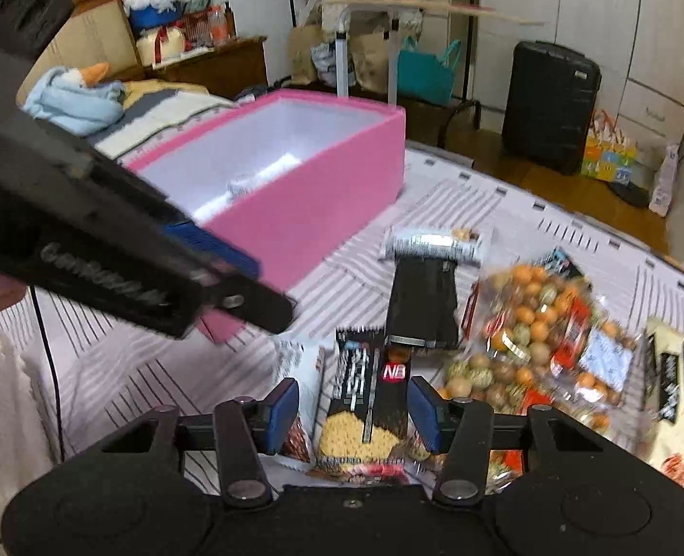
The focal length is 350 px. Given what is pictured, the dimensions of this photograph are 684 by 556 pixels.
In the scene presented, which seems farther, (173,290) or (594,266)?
(594,266)

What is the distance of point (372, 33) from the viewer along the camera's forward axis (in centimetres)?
129.8

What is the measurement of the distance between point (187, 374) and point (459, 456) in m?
0.264

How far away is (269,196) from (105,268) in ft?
0.655

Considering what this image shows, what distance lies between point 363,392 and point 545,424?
0.555 feet

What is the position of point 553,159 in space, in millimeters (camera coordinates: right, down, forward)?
(904, -534, 1309)

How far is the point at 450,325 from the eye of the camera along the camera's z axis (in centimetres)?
26.2

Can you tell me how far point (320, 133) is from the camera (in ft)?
1.548

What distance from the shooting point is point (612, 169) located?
124.1 cm

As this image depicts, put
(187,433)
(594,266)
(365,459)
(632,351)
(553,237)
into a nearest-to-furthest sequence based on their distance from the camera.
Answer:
(187,433), (365,459), (632,351), (594,266), (553,237)

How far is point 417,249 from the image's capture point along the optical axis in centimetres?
34.2

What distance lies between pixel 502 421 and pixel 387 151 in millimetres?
338

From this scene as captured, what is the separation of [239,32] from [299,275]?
174.4 cm

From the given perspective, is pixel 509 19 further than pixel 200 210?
Yes

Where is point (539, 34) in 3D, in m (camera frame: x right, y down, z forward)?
(0.833, -1.081, 1.117)

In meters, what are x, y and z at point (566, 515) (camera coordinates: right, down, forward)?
(0.036, 0.037, 0.040)

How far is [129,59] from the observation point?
40.10 inches

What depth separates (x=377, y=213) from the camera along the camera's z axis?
41.0 cm

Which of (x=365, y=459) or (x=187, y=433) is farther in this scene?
(x=365, y=459)

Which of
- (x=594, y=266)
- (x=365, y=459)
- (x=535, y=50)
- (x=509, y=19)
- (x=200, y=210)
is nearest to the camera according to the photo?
(x=365, y=459)

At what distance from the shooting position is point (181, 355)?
0.948 feet

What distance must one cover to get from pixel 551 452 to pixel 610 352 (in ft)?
0.825

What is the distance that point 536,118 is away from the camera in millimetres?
1233
